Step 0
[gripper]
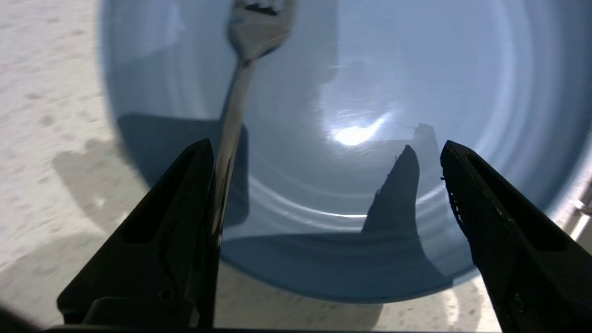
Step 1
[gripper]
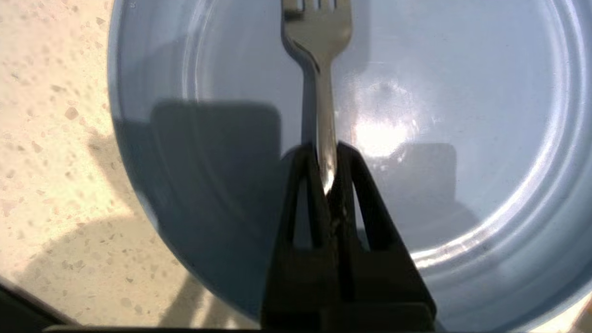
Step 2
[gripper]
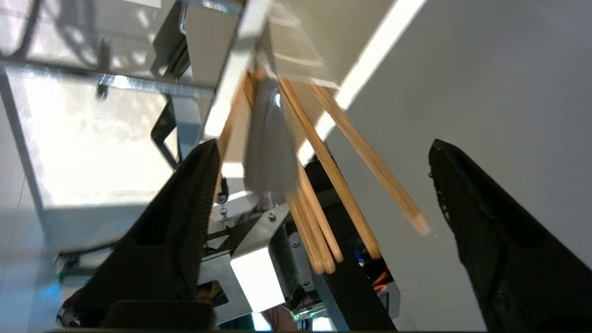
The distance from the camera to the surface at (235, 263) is 16 in.
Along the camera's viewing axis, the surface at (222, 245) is 16 in out.
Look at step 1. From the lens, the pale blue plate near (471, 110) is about 5 in away.
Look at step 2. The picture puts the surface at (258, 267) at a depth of 16 in.
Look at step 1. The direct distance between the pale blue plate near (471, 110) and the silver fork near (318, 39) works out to 3 in.
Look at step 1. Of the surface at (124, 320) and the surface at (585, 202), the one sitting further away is the surface at (124, 320).
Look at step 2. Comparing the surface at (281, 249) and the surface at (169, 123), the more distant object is the surface at (169, 123).
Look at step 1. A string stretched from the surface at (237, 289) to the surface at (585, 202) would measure 5 in.
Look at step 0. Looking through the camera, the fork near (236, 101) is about 5 in away.
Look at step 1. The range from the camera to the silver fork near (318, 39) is 5 in.
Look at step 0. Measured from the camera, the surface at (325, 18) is 5 in away.
